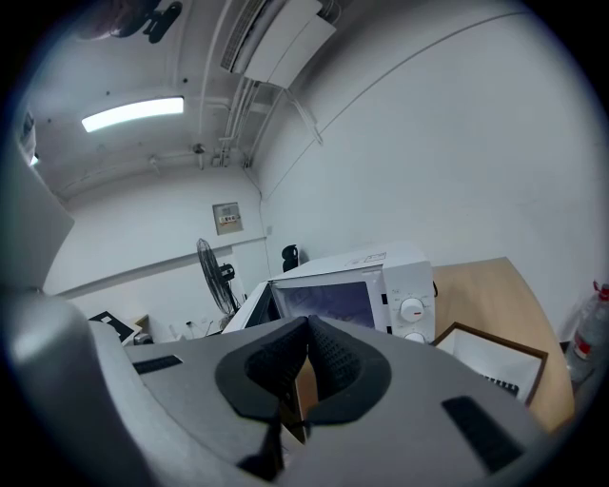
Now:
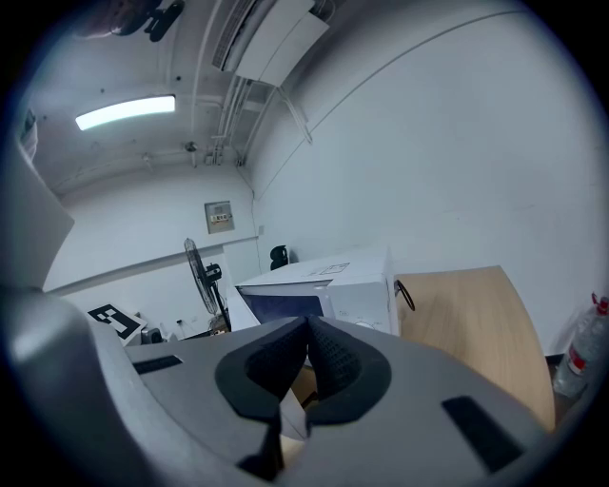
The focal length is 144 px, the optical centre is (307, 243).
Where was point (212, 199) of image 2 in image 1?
[220, 200]
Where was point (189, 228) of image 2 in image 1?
[198, 229]
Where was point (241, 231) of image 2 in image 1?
[249, 232]
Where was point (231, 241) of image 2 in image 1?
[240, 241]
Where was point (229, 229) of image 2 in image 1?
[238, 230]
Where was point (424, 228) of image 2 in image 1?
[436, 224]
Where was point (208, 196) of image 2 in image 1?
[216, 197]
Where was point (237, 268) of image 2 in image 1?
[246, 269]
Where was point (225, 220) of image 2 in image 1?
[234, 221]
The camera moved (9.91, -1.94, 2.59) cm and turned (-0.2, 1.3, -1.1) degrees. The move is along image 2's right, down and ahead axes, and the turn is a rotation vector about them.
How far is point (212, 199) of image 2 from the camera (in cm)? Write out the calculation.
Match in image 1: (220, 200)
Lens distortion: too large to triangulate
Depth: about 241.9 cm
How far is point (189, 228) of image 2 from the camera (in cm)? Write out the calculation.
Match in image 1: (198, 229)
Lens distortion: too large to triangulate
Depth: about 214.2 cm
